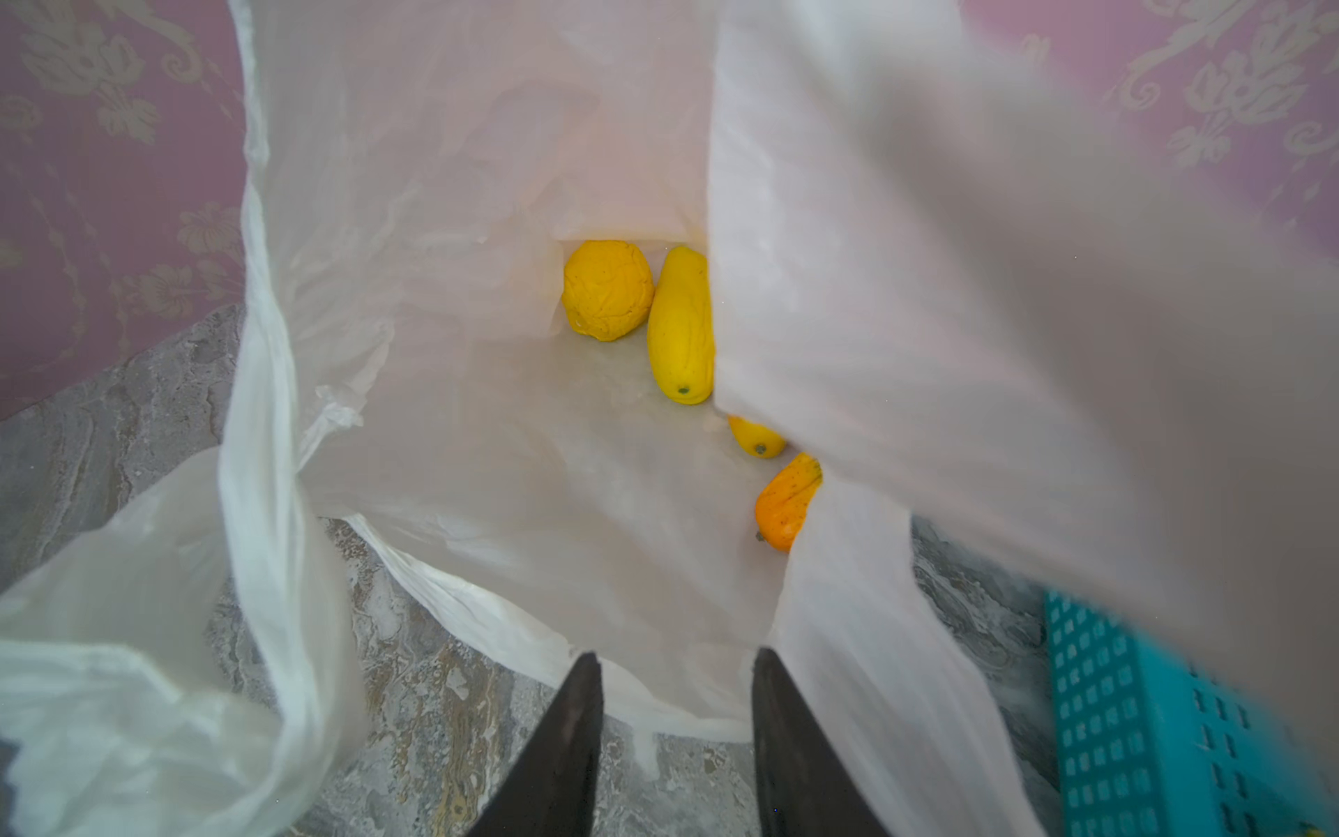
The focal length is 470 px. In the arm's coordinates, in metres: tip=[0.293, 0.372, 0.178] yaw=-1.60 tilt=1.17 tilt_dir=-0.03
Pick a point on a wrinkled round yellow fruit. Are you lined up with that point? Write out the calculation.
Wrinkled round yellow fruit: at (607, 274)
Where the gripper would land if it went straight down: (668, 770)
Error right in the image ≈ -0.047 m
Error up in the image ≈ 0.265 m
Image right, in the arm's axes = (cos(yaw), sin(yaw)) = (cos(-1.60), sin(-1.60)) = (-0.029, -1.000)
Image up, in the arm's axes = (-sin(yaw), cos(yaw)) = (1.000, -0.029)
Move = error right · image right + error up · image up = -0.047 · (-0.029, -1.000) + 0.265 · (1.000, -0.029) = (0.266, 0.039) m
New position = tip + move = (0.293, 0.372) + (0.266, 0.039) = (0.559, 0.411) m
Distance to move = √(0.266² + 0.039²) = 0.269 m
Lined up (within 0.02 m)? 0.269 ≥ 0.02, so no
